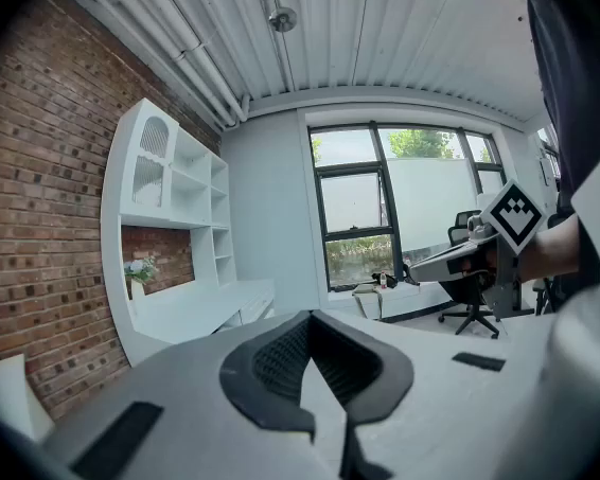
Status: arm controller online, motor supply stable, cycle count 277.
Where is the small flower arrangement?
It is in the open space of the shelving unit, in front of the brick wall.
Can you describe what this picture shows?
A wide-angle view of a bright room with a brick wall, a shelving unit, large windows and an office chair, with dark gripper fingers in the foreground and a person's arm on the right near a device with a black-and-white marker.
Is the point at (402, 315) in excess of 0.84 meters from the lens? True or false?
True.
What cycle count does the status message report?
The status message reports a cycle count of 277.
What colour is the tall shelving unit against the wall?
White
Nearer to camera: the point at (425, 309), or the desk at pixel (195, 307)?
desk at pixel (195, 307)
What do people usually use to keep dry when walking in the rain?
An umbrella or a raincoat
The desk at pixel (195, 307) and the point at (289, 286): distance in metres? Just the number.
1.04
